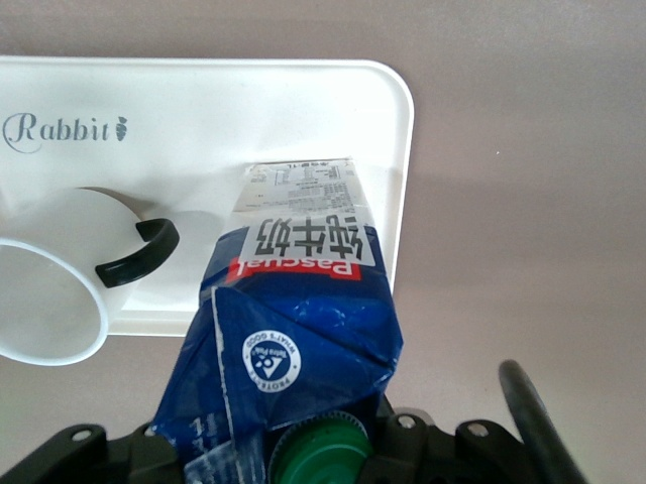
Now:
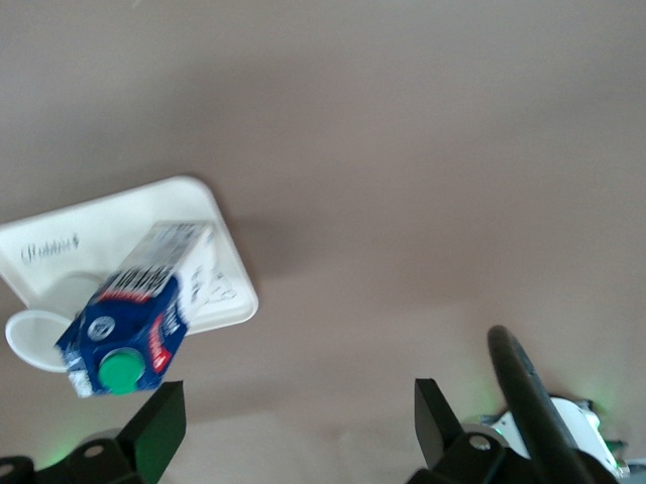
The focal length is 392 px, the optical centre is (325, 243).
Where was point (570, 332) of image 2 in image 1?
out of view
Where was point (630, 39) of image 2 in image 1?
out of view
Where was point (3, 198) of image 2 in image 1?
out of view
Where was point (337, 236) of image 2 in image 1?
[555, 241]
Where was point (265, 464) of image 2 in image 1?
out of view
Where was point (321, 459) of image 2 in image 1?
out of view
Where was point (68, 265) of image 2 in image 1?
[88, 170]
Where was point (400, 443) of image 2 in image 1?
out of view
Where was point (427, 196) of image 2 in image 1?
out of view
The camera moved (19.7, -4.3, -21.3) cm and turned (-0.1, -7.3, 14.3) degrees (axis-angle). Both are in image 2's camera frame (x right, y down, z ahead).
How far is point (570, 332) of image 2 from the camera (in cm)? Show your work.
Same point in image 1: out of view, so can't triangulate
Estimated depth: about 57.7 cm
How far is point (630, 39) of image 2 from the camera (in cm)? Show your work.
Same point in image 1: out of view, so can't triangulate
Estimated depth: about 38.4 cm
